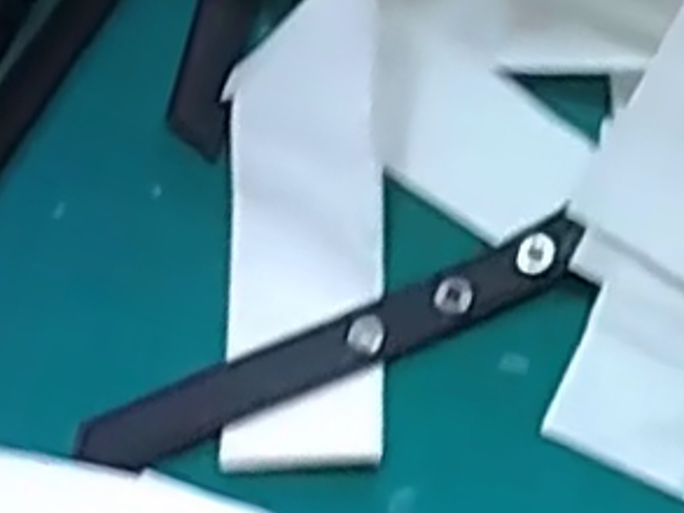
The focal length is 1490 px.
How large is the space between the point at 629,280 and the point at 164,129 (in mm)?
156

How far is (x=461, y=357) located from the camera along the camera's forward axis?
441 millimetres

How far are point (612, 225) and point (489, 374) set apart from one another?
0.186 feet

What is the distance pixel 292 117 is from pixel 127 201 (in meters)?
0.060

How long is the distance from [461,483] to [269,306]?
0.255ft

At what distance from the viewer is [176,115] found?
48.3cm

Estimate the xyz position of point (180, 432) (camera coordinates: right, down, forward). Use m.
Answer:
(-0.047, 0.051, 0.431)

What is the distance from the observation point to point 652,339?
0.433m

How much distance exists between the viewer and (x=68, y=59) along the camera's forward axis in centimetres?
49.0

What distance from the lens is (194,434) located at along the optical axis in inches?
16.96

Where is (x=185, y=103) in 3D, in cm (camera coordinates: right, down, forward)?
(-5.1, -5.0, 48.4)

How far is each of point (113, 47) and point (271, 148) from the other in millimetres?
70

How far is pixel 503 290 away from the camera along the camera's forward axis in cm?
44.6

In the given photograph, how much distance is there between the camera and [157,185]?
1.563ft

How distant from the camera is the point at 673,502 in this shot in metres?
0.424

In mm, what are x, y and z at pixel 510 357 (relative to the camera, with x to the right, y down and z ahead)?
(49, 30, 441)

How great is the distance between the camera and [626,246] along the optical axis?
43.6 centimetres
